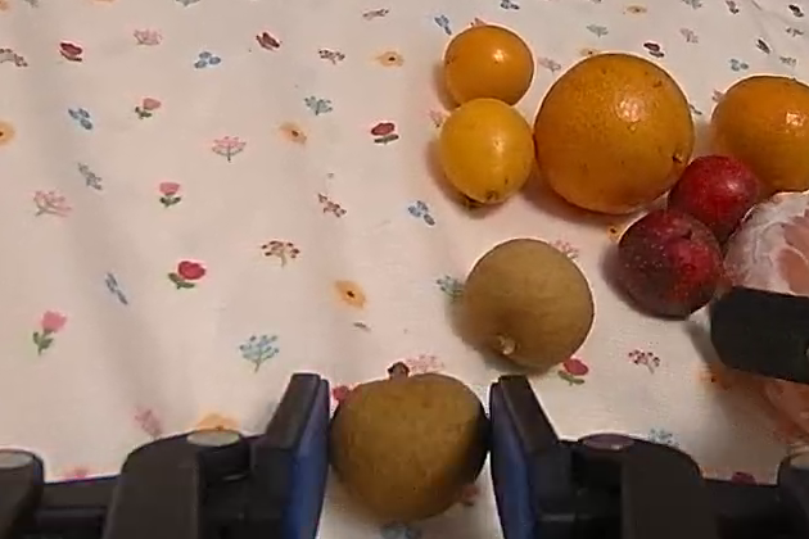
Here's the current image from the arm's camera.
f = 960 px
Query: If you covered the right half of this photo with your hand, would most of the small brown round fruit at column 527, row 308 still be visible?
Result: no
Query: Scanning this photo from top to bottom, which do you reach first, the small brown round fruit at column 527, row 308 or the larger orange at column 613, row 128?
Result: the larger orange
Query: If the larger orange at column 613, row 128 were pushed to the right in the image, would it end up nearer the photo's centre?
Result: no
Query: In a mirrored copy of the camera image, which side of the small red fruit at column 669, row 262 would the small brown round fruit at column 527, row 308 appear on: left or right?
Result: right
